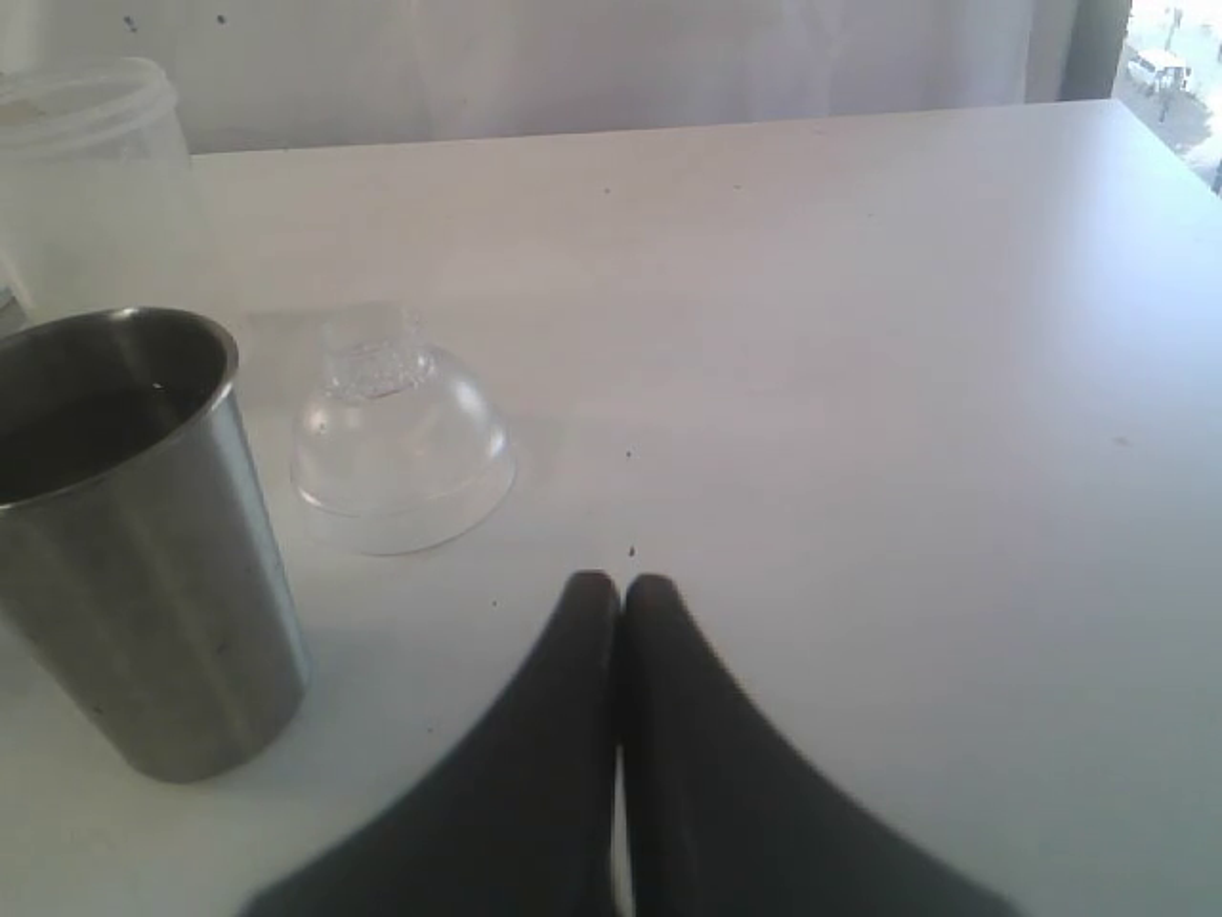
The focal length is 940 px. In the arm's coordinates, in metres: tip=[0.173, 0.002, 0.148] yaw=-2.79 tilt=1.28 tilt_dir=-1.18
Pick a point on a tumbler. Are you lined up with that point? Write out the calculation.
Tumbler: pixel (134, 537)
Going straight down, the gripper lands: below the picture
Gap right in the picture ≈ -0.121 m
Gap up in the picture ≈ 0.090 m
Picture right, in the arm's axes = (cos(yaw), sin(yaw)) = (cos(-2.79), sin(-2.79)) = (-0.939, -0.344)
Picture up, in the arm's axes = (-sin(yaw), cos(yaw)) = (0.344, -0.939)
Move = gap right × picture right + gap up × picture up = -0.121 × (-0.939, -0.344) + 0.090 × (0.344, -0.939) = (0.145, -0.043) m
Goal = tip + move = (0.173, 0.002) + (0.145, -0.043) = (0.318, -0.041) m
Length of the move = √(0.145² + (-0.043)²) = 0.151 m
Lined up (within 0.02 m)? 0.151 ≥ 0.02, so no
